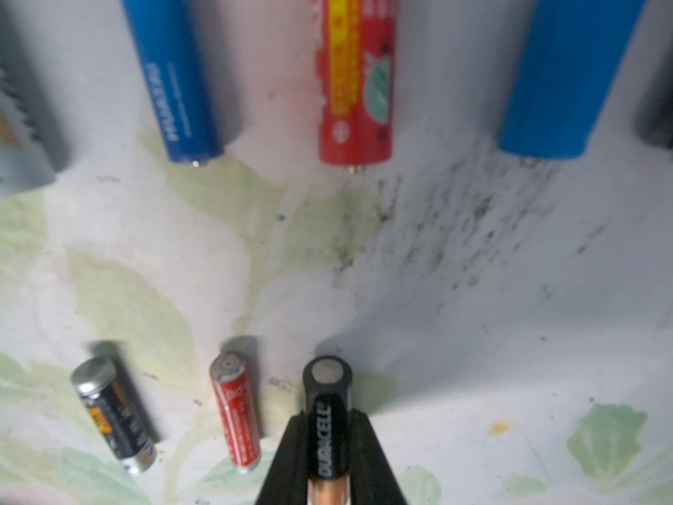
Please tell me the depth of the table at (530, 283) as seen from the camera.
Approximately 7.9 centimeters.
Which is nearer to us in this shot, the spot at (247, 400) or the spot at (503, 440)?
The spot at (247, 400) sits closer.
What's the camera's distance to the spot at (308, 461)?
7.9 centimeters, roughly.
What is the direct line distance between the table at (530, 283) and the spot at (268, 216)?
My estimate is 7.0 centimeters.
